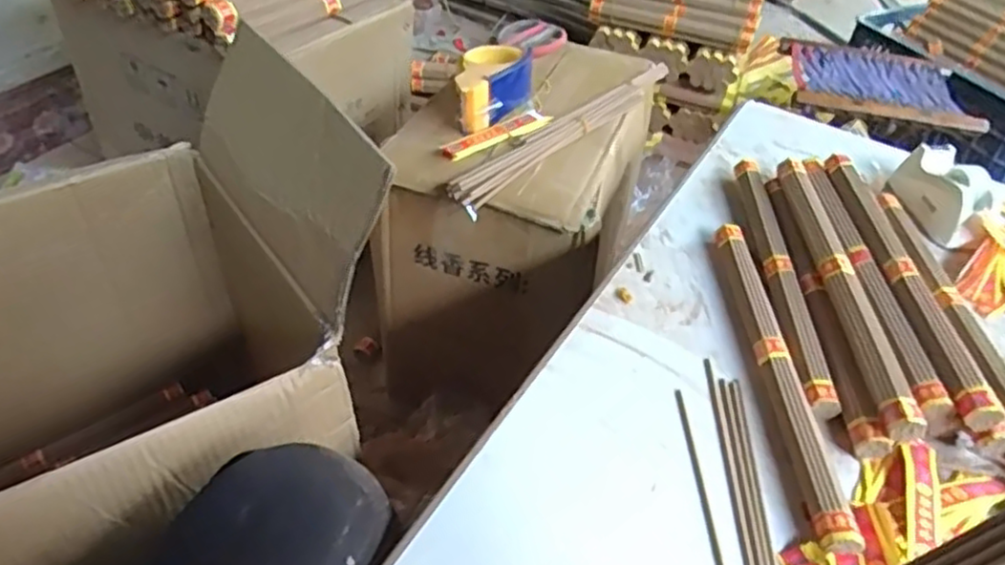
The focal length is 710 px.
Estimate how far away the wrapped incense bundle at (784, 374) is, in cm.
56.3
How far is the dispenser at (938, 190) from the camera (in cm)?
73.0
